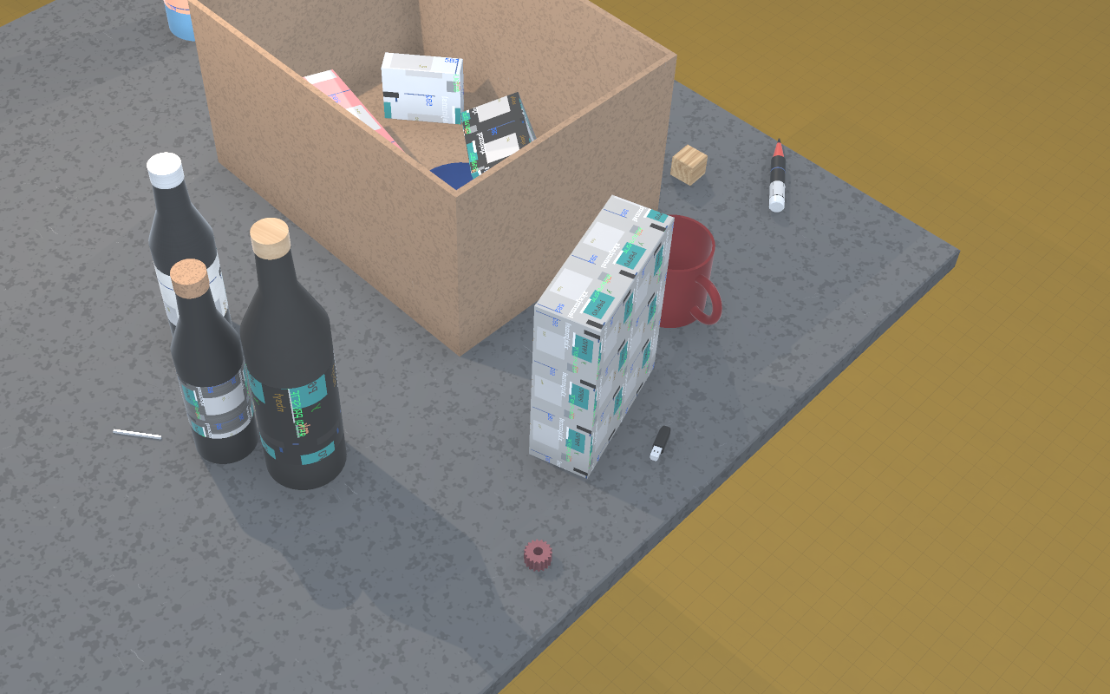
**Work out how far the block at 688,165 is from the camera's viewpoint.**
5.2 ft

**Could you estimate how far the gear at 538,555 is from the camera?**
4.2 ft

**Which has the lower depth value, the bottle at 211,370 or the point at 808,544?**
The bottle at 211,370

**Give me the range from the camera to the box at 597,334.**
3.9 ft

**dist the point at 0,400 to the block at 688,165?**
2.5 ft

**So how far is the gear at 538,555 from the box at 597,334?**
0.7 ft

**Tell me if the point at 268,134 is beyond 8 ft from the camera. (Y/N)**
N

